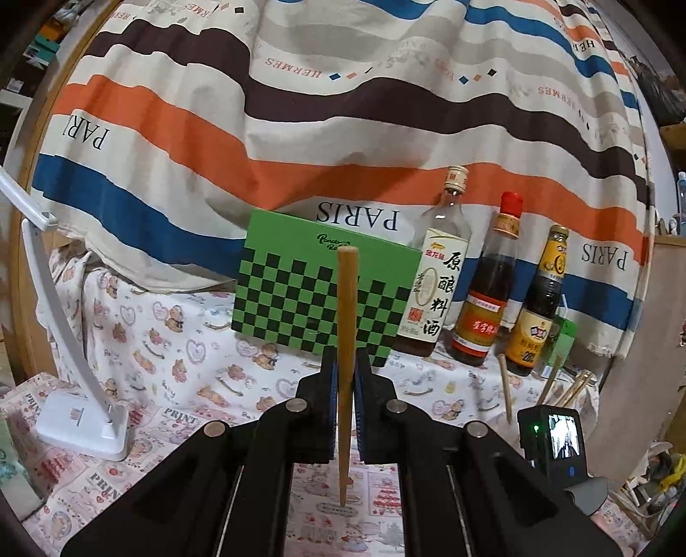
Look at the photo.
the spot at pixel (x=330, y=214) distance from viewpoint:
38.5 centimeters
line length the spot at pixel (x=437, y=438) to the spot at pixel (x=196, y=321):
30.7 centimeters
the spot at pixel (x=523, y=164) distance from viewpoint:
32.2 centimeters
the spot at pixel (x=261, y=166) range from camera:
30.2 centimeters
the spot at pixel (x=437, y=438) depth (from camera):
6.1 centimeters
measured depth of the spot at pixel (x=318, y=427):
7.3 centimeters
